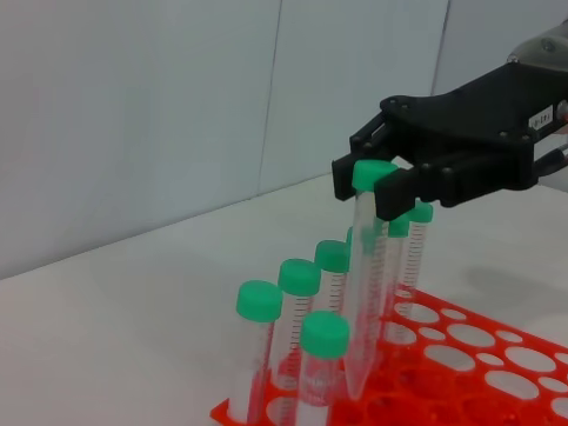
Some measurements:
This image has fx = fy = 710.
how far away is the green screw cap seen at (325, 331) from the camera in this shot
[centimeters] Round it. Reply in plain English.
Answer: The green screw cap seen at (325, 331) is at a depth of 30 cm.
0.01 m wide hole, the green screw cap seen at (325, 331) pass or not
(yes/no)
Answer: No.
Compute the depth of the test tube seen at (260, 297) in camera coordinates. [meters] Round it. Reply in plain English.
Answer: The camera sees the test tube seen at (260, 297) at a depth of 0.32 m.
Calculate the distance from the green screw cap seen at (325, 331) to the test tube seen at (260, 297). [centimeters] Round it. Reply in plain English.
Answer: The estimated distance from the test tube seen at (260, 297) to the green screw cap seen at (325, 331) is 4 cm.
